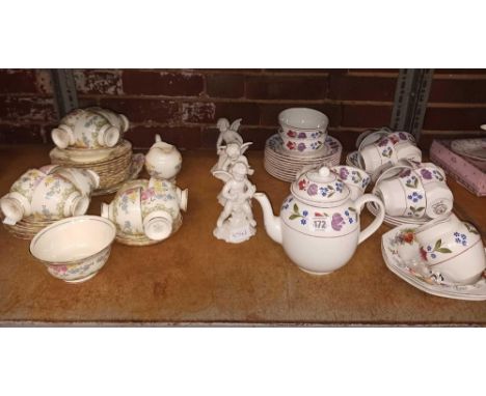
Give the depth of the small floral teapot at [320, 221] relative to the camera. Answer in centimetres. about 119.4 centimetres
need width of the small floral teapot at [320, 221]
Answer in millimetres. about 220 millimetres
